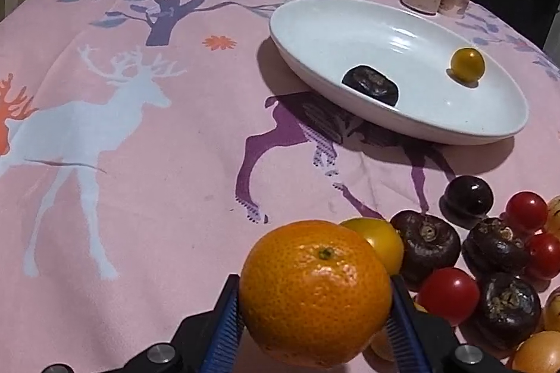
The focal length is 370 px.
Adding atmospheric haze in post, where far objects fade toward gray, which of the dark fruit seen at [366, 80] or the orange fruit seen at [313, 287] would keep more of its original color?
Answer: The orange fruit.
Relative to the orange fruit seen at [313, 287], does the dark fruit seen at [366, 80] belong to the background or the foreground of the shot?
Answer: The background.
